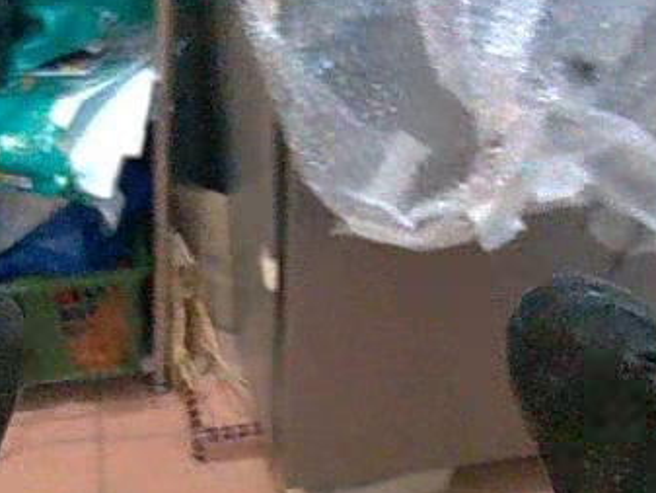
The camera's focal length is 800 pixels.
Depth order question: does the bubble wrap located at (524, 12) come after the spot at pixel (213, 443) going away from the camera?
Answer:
Nope.
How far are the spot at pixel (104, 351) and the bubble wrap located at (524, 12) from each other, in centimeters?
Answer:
~68.2 cm.
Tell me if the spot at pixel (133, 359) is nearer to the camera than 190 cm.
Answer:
Yep.
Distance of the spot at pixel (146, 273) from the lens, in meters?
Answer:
~0.937 m.
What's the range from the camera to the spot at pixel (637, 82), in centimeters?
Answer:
~59.0 cm.
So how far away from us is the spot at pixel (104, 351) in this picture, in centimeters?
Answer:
~99.1 cm.
